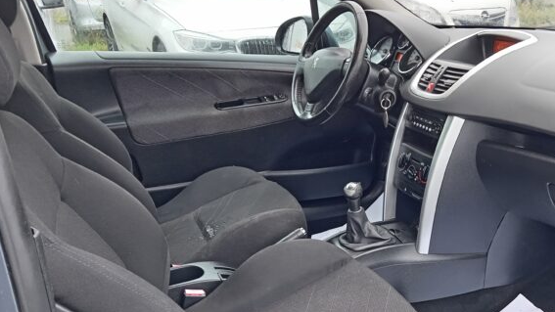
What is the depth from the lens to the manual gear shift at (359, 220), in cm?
150.6
